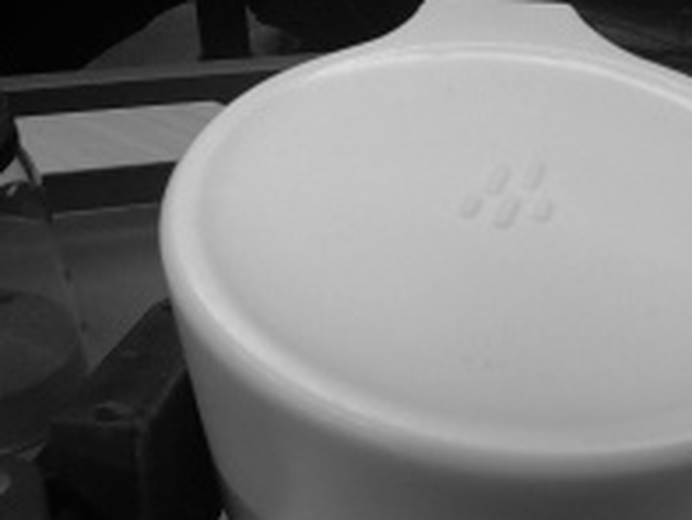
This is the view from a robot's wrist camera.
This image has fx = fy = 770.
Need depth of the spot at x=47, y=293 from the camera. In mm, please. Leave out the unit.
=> 192
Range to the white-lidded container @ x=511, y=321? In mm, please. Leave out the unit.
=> 59
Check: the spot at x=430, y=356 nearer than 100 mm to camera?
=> yes
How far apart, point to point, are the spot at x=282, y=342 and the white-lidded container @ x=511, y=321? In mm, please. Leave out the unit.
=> 18
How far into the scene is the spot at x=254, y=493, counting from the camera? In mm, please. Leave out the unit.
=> 66
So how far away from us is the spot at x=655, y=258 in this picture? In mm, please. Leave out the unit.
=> 63
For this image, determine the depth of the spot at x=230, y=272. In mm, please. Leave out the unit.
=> 62
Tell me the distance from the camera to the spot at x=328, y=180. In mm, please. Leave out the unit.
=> 70
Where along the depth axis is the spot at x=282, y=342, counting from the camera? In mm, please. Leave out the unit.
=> 57
